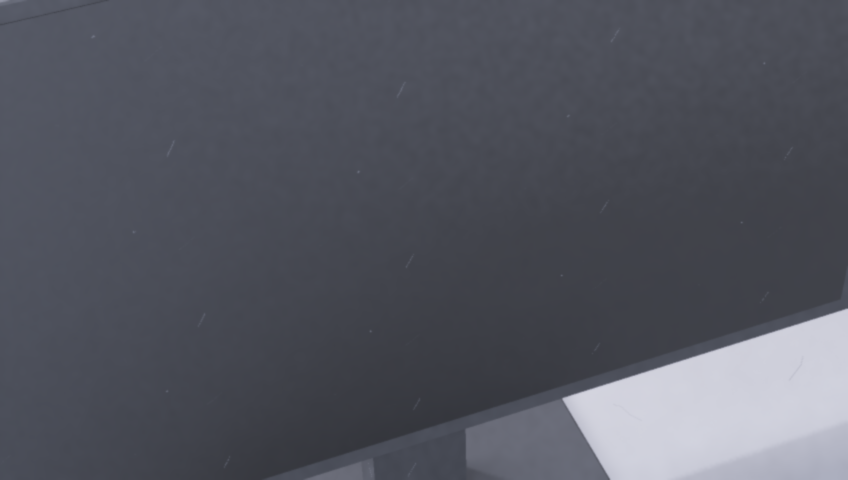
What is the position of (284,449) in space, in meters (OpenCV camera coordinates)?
(-0.073, 0.109, 0.830)

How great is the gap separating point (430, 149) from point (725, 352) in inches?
14.24

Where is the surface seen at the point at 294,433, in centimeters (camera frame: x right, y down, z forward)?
(-6.7, 10.0, 82.5)

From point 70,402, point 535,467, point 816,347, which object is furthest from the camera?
point 816,347

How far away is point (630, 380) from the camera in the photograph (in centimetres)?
100.3

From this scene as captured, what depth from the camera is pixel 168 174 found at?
68.6 centimetres

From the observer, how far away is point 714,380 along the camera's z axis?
3.285 feet

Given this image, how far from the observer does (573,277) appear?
0.826 metres

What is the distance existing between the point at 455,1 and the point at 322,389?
0.751 ft

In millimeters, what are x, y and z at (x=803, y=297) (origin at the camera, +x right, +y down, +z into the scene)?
(217, 33, 909)

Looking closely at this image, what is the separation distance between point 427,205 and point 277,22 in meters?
0.137

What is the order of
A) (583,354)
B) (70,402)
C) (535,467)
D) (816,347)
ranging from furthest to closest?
(816,347) → (535,467) → (583,354) → (70,402)

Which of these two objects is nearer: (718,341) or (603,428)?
(718,341)

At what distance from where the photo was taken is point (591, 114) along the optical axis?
75.5 cm

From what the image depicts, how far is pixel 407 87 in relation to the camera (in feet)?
2.309

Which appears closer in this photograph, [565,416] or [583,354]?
[583,354]

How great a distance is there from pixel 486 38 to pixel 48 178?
19.8cm

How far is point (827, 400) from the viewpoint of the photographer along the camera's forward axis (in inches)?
38.83

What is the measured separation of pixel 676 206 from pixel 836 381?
0.800 ft

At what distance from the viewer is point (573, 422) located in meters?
0.966

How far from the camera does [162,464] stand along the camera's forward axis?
0.803m

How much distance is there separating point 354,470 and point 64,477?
0.211m
